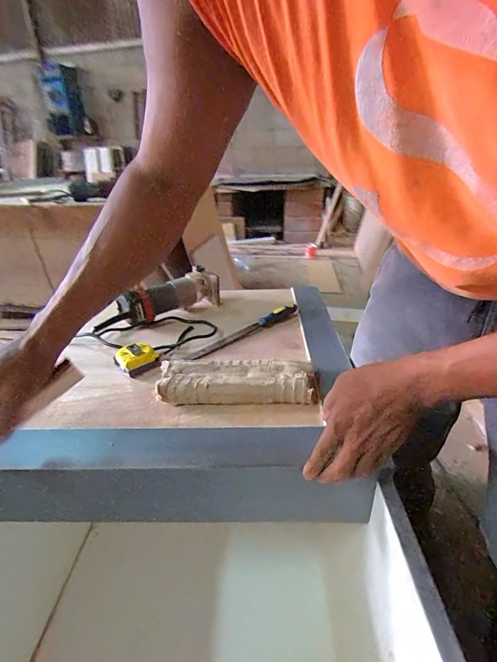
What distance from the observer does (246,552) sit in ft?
2.92

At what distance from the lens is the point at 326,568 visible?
2.713 feet

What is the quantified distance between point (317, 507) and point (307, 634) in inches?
19.59

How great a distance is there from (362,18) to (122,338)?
0.68 m

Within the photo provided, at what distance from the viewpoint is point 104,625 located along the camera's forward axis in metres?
0.78

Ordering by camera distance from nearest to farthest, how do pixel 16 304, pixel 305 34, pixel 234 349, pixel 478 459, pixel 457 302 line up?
pixel 305 34, pixel 457 302, pixel 234 349, pixel 478 459, pixel 16 304

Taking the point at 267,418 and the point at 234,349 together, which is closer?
the point at 267,418

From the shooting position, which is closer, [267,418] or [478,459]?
[267,418]

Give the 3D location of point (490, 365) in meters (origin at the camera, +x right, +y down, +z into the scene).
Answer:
(0.219, 0.031, 0.314)

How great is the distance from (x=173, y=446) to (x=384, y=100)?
43.3 cm

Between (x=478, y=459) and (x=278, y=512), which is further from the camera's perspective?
(x=478, y=459)

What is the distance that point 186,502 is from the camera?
458mm

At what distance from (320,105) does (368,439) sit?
31.2 centimetres

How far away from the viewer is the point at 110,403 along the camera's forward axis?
1.778 ft

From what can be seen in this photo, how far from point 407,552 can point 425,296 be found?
0.31 metres

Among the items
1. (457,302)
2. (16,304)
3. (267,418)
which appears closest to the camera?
(457,302)

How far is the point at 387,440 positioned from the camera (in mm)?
373

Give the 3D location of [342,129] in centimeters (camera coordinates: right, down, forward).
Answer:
(6.1, -13.0, 22.5)

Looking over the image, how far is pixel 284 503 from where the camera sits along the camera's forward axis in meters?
0.47

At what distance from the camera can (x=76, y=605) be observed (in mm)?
801

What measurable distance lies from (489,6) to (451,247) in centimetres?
14.3

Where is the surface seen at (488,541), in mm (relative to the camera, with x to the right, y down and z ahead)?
(334, 293, 484)

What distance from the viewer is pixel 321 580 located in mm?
811
